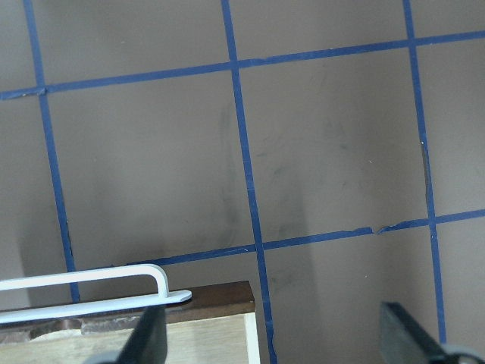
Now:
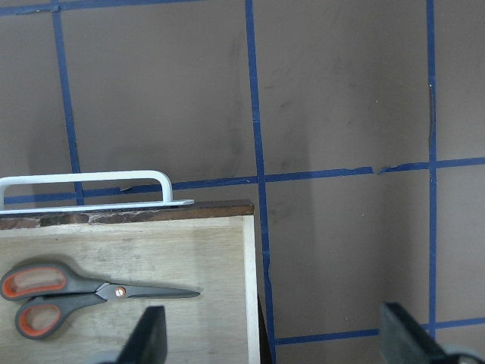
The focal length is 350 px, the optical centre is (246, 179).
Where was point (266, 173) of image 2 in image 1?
[264, 240]
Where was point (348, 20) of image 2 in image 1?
[335, 85]
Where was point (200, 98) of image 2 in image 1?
[192, 170]
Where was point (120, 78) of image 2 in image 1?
[111, 155]
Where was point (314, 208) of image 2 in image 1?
[316, 273]
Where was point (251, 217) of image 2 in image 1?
[252, 313]
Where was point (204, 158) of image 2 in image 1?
[200, 229]
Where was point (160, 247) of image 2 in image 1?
hidden
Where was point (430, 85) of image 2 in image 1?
[422, 142]
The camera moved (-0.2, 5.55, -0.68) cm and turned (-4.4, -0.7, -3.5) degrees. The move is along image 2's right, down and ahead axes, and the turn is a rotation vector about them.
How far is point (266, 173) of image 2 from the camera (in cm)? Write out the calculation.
Match in image 1: (264, 240)
Lens distortion: small
With the camera's turn undone = (264, 240) rotated by (4.4, 0.7, 3.5) degrees = (265, 214)
Disparity in y = 214 - 173 = 41 px
Pixels from centre = 214 - 179 = 35 px
Depth = (focal length * move down - pixels from centre * move ahead) / disparity = (350 * 5.55 - 35 * (-0.68)) / 41 = (1942.5 - (-23.8)) / 41 = 1966.3 / 41 = 48.0 cm
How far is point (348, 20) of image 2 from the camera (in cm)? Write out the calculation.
Match in image 1: (335, 85)
Lens distortion: small
With the camera's turn undone = (335, 85) rotated by (4.4, 0.7, 3.5) degrees = (348, 61)
Disparity in y = 61 - 20 = 41 px
Pixels from centre = 61 - 179 = -118 px
Depth = (focal length * move down - pixels from centre * move ahead) / disparity = (350 * 5.55 - (-118) * (-0.68)) / 41 = (1942.5 - 80.24) / 41 = 1862.26 / 41 = 45.4 cm
